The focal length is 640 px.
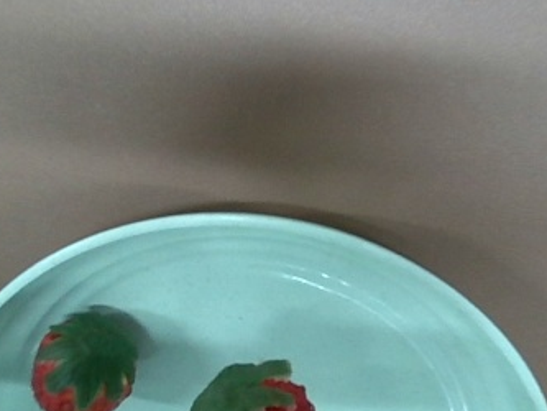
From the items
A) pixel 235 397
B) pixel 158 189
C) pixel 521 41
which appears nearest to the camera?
pixel 235 397

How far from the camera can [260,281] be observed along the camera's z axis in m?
0.20

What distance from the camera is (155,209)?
0.648 feet

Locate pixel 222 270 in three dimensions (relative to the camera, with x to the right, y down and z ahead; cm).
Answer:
(-1.6, 2.0, 19.7)

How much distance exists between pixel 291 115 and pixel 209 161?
28 mm

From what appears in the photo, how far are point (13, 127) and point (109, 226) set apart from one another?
0.133ft

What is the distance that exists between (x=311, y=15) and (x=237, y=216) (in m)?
0.06

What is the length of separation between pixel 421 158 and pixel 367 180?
0.02m

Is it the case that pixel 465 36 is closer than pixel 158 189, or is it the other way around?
pixel 465 36

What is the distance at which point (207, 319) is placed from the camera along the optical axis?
20.4 cm

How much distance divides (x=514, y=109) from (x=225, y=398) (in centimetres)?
11.2

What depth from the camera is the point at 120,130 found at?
190 mm

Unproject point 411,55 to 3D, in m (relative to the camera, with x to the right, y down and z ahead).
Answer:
(0.038, -0.042, 0.176)

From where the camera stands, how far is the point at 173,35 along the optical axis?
0.18 metres

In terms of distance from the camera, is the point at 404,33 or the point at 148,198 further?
the point at 148,198

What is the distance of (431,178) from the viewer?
0.19 m

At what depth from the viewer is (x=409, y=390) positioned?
20.5cm

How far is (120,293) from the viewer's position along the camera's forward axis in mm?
201

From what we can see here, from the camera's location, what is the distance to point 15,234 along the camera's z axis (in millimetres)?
204

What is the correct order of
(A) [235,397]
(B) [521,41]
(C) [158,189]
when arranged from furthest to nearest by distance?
1. (C) [158,189]
2. (B) [521,41]
3. (A) [235,397]

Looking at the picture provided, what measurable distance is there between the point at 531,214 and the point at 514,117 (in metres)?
0.03

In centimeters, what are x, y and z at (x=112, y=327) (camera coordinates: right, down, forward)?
(-5.0, 3.8, 19.8)

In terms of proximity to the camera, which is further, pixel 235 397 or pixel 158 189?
pixel 158 189
